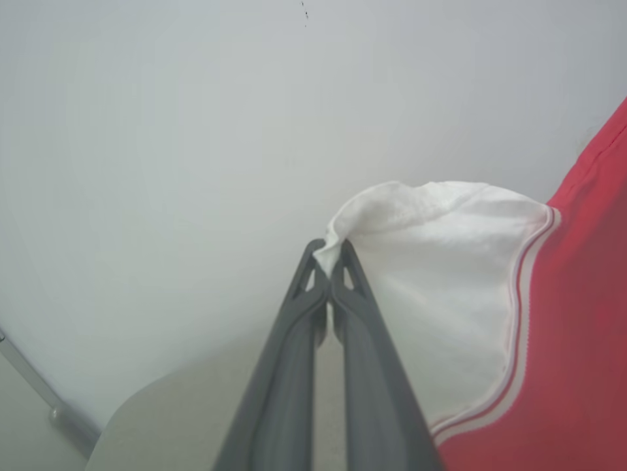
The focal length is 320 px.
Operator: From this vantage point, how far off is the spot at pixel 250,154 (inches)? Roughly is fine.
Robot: Close to 24 inches.
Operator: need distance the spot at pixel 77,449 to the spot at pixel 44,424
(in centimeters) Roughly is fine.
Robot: 11 centimeters
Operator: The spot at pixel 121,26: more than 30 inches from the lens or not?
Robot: No.
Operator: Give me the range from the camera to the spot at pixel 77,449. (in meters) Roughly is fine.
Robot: That's 0.76 meters.
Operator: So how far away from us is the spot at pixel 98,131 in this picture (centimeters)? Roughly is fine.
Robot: About 58 centimeters.
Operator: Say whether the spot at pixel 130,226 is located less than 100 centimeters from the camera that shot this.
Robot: Yes.
